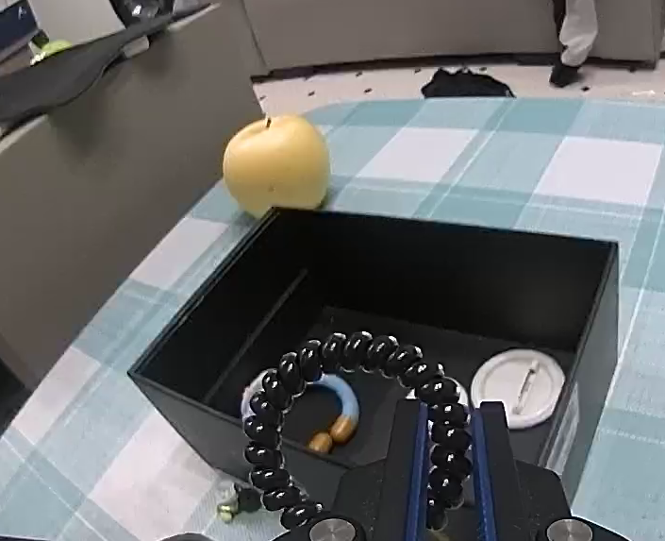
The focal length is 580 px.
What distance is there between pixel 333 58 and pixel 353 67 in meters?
0.08

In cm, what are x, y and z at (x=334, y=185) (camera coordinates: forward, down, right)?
(43.9, -6.4, 0.1)

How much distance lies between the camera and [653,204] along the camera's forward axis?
0.31 m

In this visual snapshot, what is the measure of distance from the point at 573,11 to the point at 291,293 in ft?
3.52

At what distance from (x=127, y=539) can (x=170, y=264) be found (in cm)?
22.2

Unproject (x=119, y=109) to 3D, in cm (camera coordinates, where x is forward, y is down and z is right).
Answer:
(46.5, -13.4, -18.8)

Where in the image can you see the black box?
(586,313)

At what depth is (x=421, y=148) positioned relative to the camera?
43.8cm

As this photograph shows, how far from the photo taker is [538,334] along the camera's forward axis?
25.2cm

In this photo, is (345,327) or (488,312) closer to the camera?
(488,312)

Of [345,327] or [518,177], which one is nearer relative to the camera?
[345,327]

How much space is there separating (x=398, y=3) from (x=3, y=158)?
118.2 centimetres

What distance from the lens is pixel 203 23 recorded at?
512mm

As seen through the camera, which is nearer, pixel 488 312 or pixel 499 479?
pixel 499 479

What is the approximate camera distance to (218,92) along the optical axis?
544mm

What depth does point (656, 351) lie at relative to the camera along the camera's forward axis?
0.768ft

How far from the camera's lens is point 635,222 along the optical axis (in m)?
0.30

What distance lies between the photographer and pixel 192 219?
47.3 cm

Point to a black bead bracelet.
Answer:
(340, 360)
